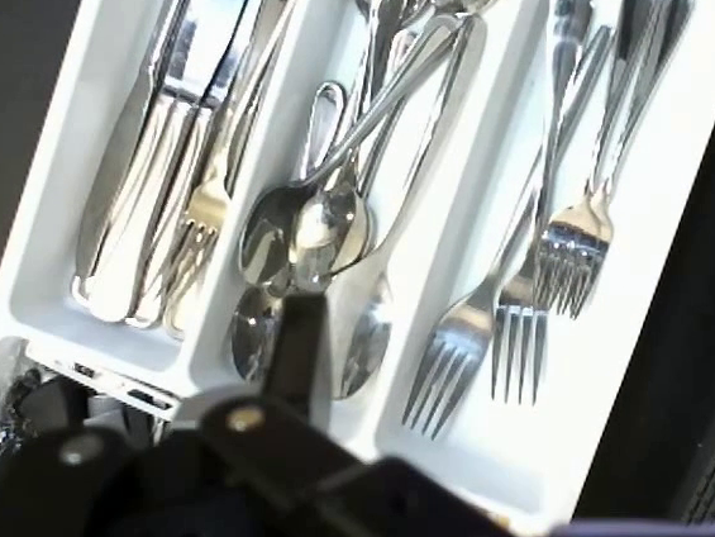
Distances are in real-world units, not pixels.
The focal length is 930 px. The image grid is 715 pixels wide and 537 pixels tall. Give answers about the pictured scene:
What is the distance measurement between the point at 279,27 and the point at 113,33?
78 millimetres

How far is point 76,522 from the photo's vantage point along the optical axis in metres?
0.098

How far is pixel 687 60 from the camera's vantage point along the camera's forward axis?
1.397ft

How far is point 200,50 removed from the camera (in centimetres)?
45.6

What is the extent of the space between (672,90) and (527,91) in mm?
68

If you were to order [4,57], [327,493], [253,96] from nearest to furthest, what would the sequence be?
1. [327,493]
2. [253,96]
3. [4,57]

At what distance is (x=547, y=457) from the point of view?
0.435 meters

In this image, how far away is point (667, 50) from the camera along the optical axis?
431 mm

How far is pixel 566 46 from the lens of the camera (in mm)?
435

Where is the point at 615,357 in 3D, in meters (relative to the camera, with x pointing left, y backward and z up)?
(-0.115, -0.408, -0.040)

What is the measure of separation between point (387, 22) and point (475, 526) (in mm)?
384

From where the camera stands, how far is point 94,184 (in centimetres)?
46.9

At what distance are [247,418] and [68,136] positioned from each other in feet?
1.176

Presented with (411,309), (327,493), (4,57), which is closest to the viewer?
(327,493)

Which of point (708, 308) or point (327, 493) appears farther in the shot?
point (708, 308)

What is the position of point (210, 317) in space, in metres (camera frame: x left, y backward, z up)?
(0.068, -0.439, -0.023)

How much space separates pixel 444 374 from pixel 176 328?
5.36 inches

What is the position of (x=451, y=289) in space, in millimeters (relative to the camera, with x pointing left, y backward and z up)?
(-46, -449, -10)

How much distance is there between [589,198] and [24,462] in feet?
1.197

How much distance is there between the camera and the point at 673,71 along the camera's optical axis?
16.93 inches

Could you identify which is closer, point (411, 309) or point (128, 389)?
point (411, 309)

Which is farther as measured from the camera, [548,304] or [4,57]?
[4,57]

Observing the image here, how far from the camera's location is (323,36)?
0.442 m
